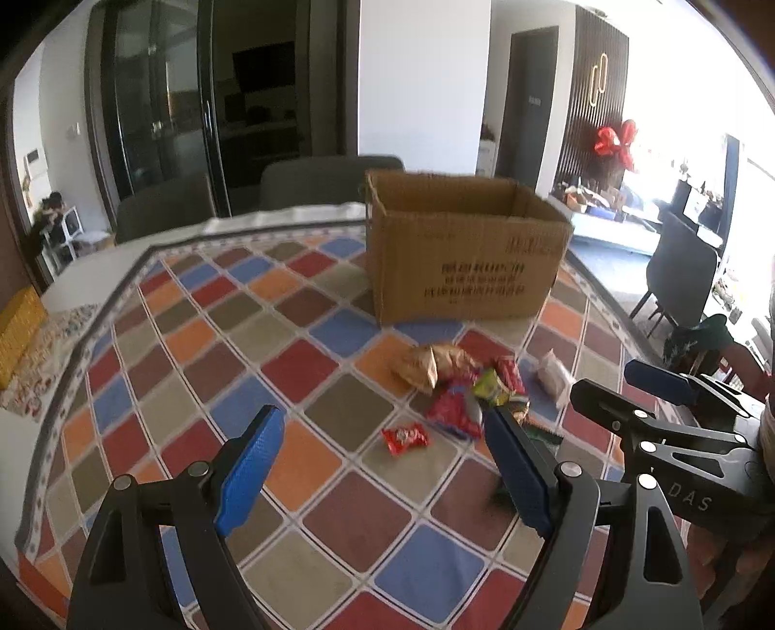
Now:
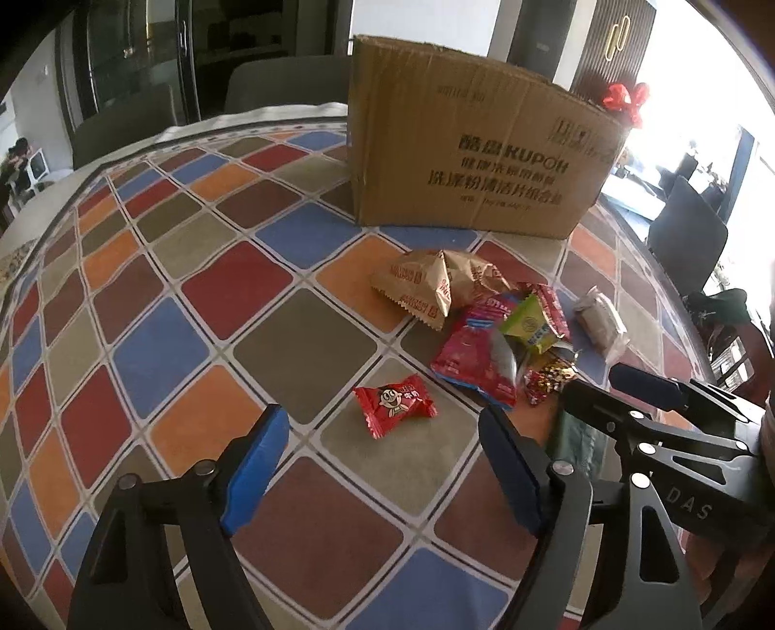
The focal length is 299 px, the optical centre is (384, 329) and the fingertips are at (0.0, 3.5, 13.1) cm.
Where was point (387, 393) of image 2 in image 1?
[400, 432]
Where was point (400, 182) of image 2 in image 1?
[405, 298]
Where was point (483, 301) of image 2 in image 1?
[460, 375]
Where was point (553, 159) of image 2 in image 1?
[512, 264]
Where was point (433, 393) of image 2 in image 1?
[428, 432]
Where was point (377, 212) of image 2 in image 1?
[392, 316]
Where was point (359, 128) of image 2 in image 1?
[375, 263]
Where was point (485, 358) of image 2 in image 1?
[461, 410]
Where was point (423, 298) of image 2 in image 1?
[420, 376]
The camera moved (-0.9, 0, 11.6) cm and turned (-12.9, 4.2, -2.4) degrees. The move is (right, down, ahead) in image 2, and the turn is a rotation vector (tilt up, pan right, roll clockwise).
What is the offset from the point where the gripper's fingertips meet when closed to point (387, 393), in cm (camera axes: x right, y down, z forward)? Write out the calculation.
In image 1: (400, 432)
Lens distortion: too large to triangulate
Depth ≈ 14.7 cm
Right of the camera = (x - centre x) × depth / focal length = (387 - 384) × 14.7 / 299 = 0.1 cm
Down from the camera = (y - centre y) × depth / focal length = (393 - 329) × 14.7 / 299 = 3.1 cm
From the fingertips = (right, down, depth) - fingertips = (0.1, 3.1, 14.7) - (0.0, 3.5, 13.1) = (0.1, -0.4, 1.6) cm
Between the fingers? no
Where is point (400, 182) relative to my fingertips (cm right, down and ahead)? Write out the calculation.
In image 1: (405, 298)
Lens distortion: too large to triangulate
Depth ≈ 20.0 cm
Right of the camera ≈ 1.2 cm
Down from the camera ≈ -10.8 cm
From the fingertips = (right, down, depth) - fingertips = (1.2, -10.8, 20.0) - (0.0, 3.5, 13.1) = (1.2, -14.3, 6.9) cm
Between the fingers? no
